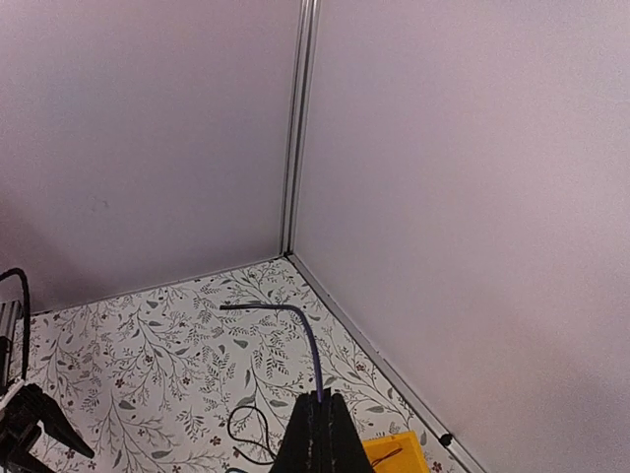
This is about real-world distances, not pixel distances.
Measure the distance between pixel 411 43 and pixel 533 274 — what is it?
361mm

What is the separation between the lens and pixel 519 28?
28.5cm

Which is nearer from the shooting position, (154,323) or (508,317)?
(508,317)

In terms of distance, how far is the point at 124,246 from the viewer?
682mm

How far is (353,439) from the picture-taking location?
0.07 m

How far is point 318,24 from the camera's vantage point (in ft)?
2.00

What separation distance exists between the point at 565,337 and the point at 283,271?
0.64m

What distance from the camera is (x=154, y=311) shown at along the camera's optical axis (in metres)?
0.65

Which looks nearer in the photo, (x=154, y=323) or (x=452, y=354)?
(x=452, y=354)

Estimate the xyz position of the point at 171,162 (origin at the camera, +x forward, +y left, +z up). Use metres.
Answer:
(0.651, 0.304, 0.152)

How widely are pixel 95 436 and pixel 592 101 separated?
2.620 feet

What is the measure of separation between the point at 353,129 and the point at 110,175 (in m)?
0.49

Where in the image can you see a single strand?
(318, 372)

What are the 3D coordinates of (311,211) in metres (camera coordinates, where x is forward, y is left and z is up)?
(0.788, 0.012, 0.054)

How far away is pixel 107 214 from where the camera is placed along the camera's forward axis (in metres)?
0.63

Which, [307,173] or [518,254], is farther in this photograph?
[307,173]

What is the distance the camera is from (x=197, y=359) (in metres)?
0.57

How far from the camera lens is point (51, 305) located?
2.091ft
